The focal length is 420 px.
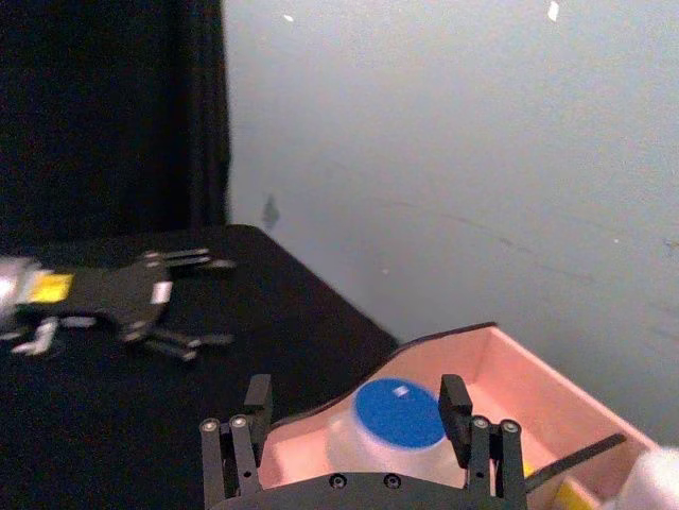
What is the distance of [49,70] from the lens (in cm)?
70.4

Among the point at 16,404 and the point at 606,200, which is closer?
the point at 606,200

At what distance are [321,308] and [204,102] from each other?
1.774 ft

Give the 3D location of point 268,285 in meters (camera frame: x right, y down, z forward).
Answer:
(-0.103, 0.046, 0.635)

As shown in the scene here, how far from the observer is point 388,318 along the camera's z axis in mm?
546

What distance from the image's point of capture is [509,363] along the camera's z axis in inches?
11.98

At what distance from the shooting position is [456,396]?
0.146m

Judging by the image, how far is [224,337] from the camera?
0.314 metres

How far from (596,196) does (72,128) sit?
82.9 centimetres

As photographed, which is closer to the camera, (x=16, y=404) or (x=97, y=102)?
(x=16, y=404)

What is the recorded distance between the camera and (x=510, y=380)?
0.305 meters

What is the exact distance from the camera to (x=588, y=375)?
0.335 metres

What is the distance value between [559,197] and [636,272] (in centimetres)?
7.7

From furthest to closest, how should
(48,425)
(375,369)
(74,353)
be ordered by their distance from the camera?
(74,353) → (48,425) → (375,369)

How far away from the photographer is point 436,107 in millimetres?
420

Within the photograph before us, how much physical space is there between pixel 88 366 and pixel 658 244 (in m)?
0.519

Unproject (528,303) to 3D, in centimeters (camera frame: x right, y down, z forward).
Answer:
(17.1, 4.3, 37.0)

